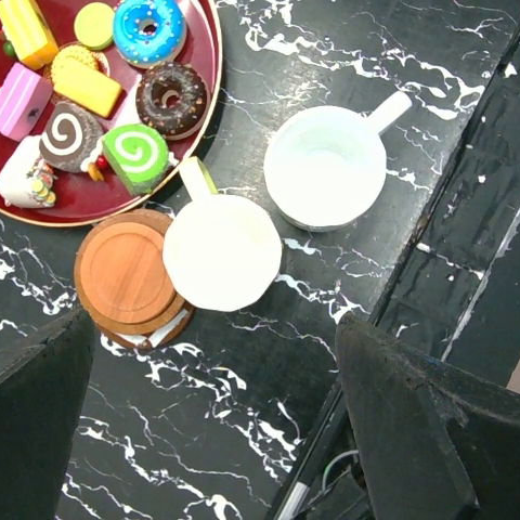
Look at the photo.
How far is the white mug at 325,159 displaced sideways from the gripper fingers? right: 7.9 cm
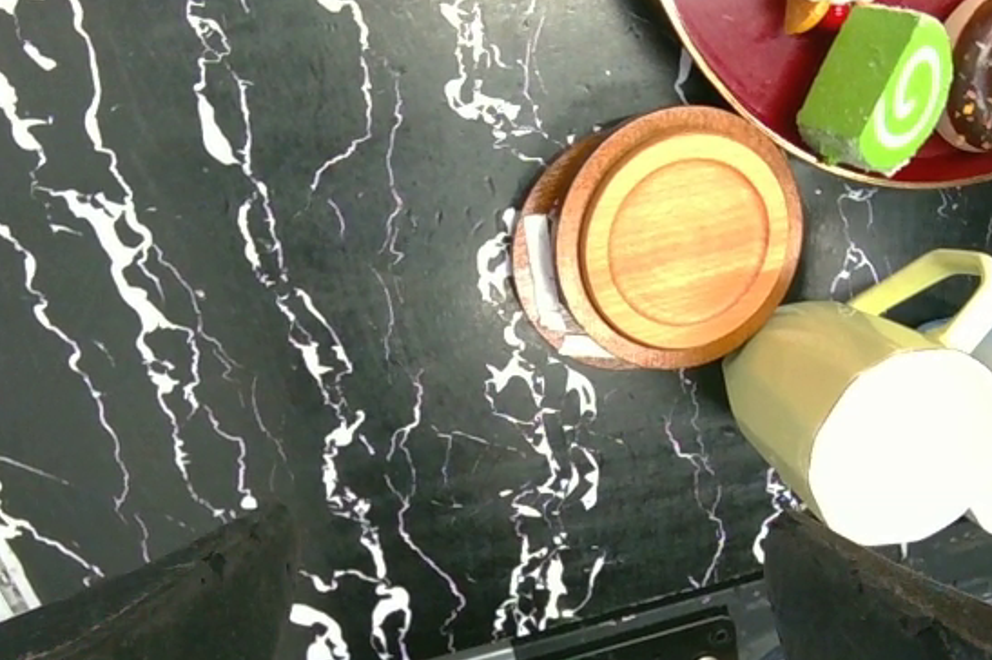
How far is the pale yellow mug at 867,405 displaced sideways from the gripper fingers? right: 12.2 cm
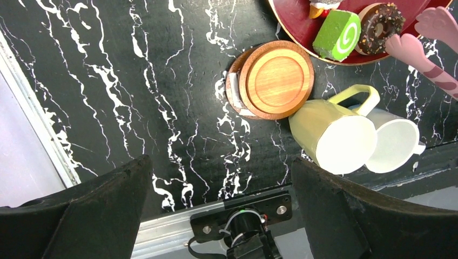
How far is the green swirl roll at 337,37 displaced sideways from the gripper fingers? right: 14.7 cm
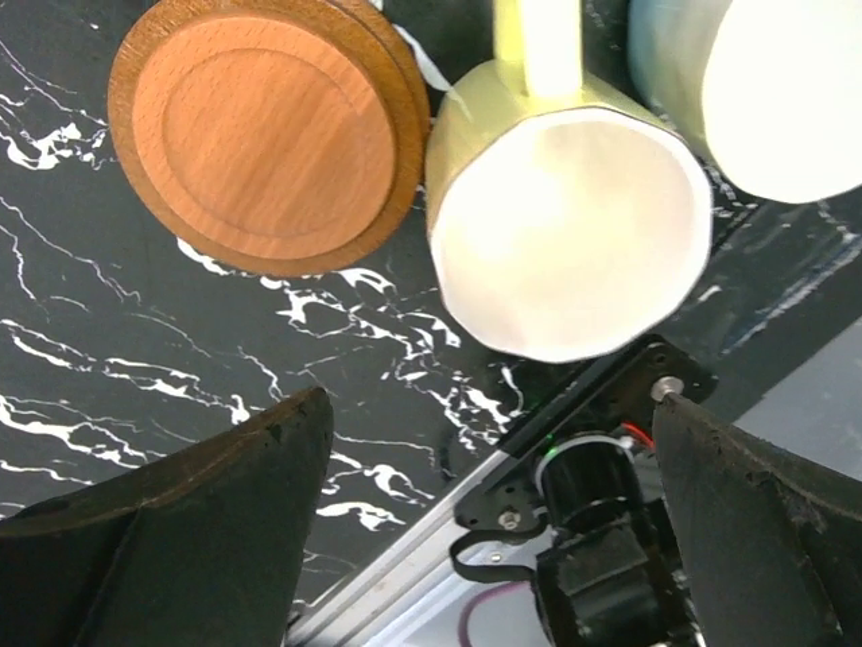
How far is the pale yellow mug at 571,192 displaced sideways from the gripper fingers? right: 2.2 cm
